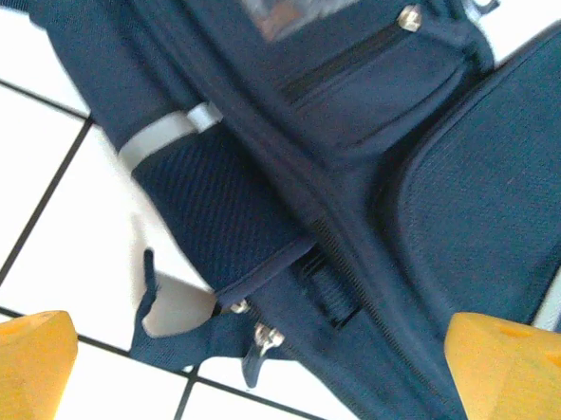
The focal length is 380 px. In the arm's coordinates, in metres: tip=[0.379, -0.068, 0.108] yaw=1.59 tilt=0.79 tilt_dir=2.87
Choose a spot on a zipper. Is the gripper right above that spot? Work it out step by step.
Zipper: pixel (367, 49)
Where the gripper would land: (205, 317)
Error right in the picture ≈ 0.068 m
Error up in the picture ≈ 0.129 m
Picture right, in the arm's axes = (cos(yaw), sin(yaw)) = (cos(1.59), sin(1.59)) = (-0.019, 1.000)
Picture up, in the arm's axes = (-sin(yaw), cos(yaw)) = (-1.000, -0.019)
Move = error right * picture right + error up * picture up = 0.068 * (-0.019, 1.000) + 0.129 * (-1.000, -0.019) = (-0.130, 0.066) m
New position = tip + move = (0.379, -0.068) + (-0.130, 0.066) = (0.249, -0.002) m
Length of the move = sqrt((-0.130)^2 + 0.066^2) = 0.146 m
Lined up (within 0.02 m)? 0.146 >= 0.02, so no
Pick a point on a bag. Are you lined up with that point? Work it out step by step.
Bag: pixel (338, 131)
Where the gripper would land: (205, 317)
Error right in the picture ≈ 0.050 m
Error up in the picture ≈ 0.082 m
Picture right, in the arm's axes = (cos(yaw), sin(yaw)) = (cos(1.59), sin(1.59)) = (-0.019, 1.000)
Picture up, in the arm's axes = (-sin(yaw), cos(yaw)) = (-1.000, -0.019)
Move = error right * picture right + error up * picture up = 0.050 * (-0.019, 1.000) + 0.082 * (-1.000, -0.019) = (-0.083, 0.048) m
New position = tip + move = (0.379, -0.068) + (-0.083, 0.048) = (0.296, -0.020) m
Length of the move = sqrt((-0.083)^2 + 0.048^2) = 0.096 m
Lined up (within 0.02 m)? 0.096 >= 0.02, so no
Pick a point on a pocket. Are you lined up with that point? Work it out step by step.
Pocket: pixel (473, 220)
Where the gripper would land: (205, 317)
Error right in the picture ≈ 0.116 m
Error up in the picture ≈ 0.045 m
Picture right, in the arm's axes = (cos(yaw), sin(yaw)) = (cos(1.59), sin(1.59)) = (-0.019, 1.000)
Picture up, in the arm's axes = (-sin(yaw), cos(yaw)) = (-1.000, -0.019)
Move = error right * picture right + error up * picture up = 0.116 * (-0.019, 1.000) + 0.045 * (-1.000, -0.019) = (-0.047, 0.115) m
New position = tip + move = (0.379, -0.068) + (-0.047, 0.115) = (0.332, 0.047) m
Length of the move = sqrt((-0.047)^2 + 0.115^2) = 0.124 m
Lined up (within 0.02 m)? 0.124 >= 0.02, so no
